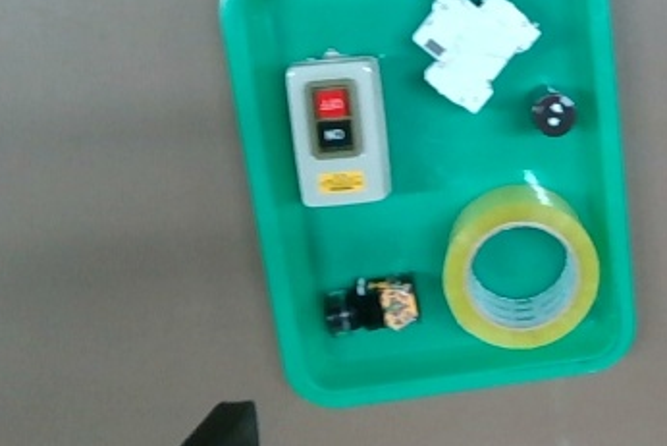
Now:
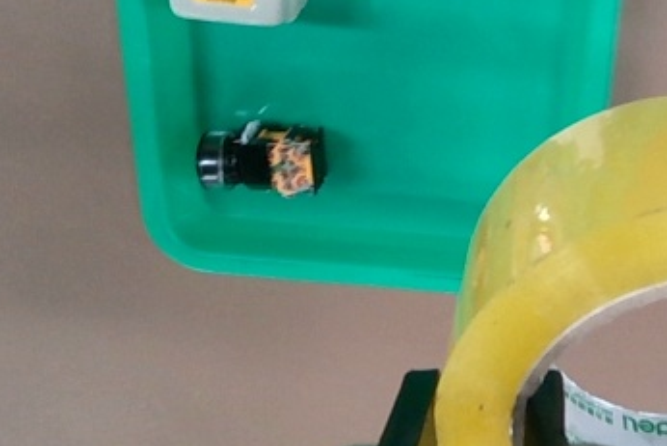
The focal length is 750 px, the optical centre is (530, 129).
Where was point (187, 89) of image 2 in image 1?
[309, 263]
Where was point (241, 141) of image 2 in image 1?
[360, 293]
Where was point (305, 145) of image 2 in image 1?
[407, 286]
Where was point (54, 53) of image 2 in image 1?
[200, 257]
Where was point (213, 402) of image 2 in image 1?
out of view
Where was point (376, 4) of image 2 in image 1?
[443, 170]
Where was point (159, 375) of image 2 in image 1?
out of view
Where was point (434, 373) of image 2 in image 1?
on the gripper
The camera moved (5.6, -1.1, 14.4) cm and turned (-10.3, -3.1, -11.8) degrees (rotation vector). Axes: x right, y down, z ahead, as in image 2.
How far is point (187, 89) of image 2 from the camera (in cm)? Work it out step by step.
Same point in image 1: (309, 263)
Lens distortion: small
Without the rotation = (309, 263) rotated by (10.3, 3.1, 11.8) degrees = (346, 84)
Shift in x = 346 - 187 = 159 px
Pixels from centre = 346 - 530 = -184 px
Depth = (focal length * move right - pixels from centre * move ahead) / shift = (750 * 5.6 - (-184) * 14.4) / 159 = (4200 - (-2649.6)) / 159 = 6849.6 / 159 = 43.1 cm
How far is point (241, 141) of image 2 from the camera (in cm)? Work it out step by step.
Same point in image 1: (360, 293)
Lens distortion: small
Without the rotation = (360, 293) rotated by (10.3, 3.1, 11.8) degrees = (389, 123)
Shift in x = 389 - 241 = 148 px
Pixels from centre = 389 - 530 = -141 px
Depth = (focal length * move right - pixels from centre * move ahead) / shift = (750 * 5.6 - (-141) * 14.4) / 148 = (4200 - (-2030.4)) / 148 = 6230.4 / 148 = 42.1 cm
